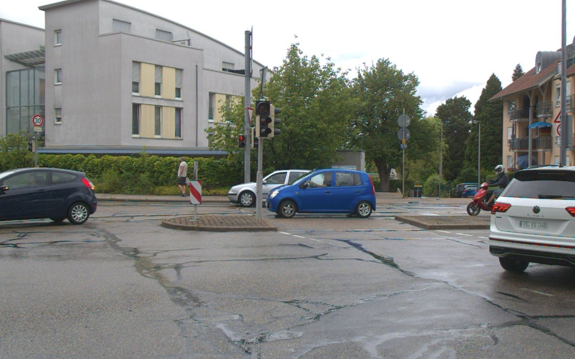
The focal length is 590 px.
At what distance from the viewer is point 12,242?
12650 millimetres

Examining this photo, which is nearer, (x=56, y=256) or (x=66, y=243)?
(x=56, y=256)

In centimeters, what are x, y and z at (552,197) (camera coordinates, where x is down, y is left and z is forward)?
(23, -362, 807)

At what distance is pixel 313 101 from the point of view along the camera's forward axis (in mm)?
30132

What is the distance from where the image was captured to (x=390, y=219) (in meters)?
17.7

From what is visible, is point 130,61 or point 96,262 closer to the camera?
point 96,262

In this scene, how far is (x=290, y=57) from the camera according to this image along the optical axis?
28.5m

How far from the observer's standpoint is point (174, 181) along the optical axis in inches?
1172

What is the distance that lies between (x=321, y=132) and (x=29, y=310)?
884 inches

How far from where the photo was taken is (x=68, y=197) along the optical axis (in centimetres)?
1547

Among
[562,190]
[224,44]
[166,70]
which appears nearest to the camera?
[562,190]

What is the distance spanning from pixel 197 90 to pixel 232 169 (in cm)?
1819

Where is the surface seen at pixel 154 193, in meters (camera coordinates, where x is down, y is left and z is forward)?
(0.67, 6.71, 29.92)

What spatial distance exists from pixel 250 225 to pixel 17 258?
6.06 m

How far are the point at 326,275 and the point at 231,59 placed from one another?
4556cm

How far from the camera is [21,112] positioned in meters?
47.6

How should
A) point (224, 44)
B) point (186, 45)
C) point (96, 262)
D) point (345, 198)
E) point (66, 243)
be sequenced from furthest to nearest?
point (224, 44) → point (186, 45) → point (345, 198) → point (66, 243) → point (96, 262)

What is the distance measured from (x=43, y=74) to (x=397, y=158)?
104 feet

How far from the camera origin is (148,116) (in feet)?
138

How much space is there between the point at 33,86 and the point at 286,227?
42.3 meters

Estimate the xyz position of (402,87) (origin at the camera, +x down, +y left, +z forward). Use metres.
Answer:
(-7.74, -10.11, 51.94)

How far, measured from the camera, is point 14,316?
6467 millimetres

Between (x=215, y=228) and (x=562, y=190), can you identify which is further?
(x=215, y=228)
